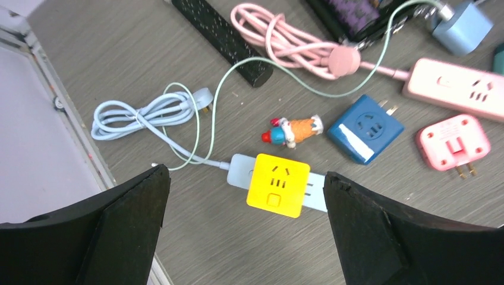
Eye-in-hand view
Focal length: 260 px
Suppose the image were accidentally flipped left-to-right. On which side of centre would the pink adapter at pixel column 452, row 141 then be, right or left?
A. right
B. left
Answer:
B
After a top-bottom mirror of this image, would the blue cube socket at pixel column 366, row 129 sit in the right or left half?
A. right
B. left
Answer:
A
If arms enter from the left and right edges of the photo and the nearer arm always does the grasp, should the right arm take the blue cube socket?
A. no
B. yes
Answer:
B
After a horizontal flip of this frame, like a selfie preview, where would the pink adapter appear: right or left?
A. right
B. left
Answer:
B
